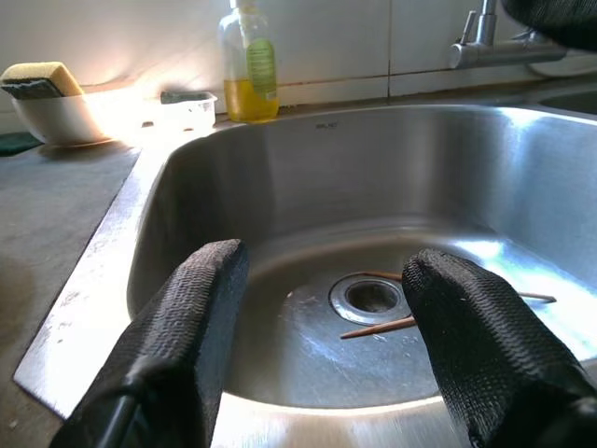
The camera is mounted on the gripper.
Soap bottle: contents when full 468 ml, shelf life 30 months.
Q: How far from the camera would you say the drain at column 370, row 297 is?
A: From the lens, the drain at column 370, row 297 is about 49.3 cm away.
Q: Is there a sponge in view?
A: Yes, there is a sponge at the left of the photo.
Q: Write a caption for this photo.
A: Two dark gripper fingers reach over a metal sink with thin sticks lying near its drain.
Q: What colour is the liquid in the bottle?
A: The liquid in the bottle is yellow.
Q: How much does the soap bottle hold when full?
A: The soap bottle holds 468 ml when full.
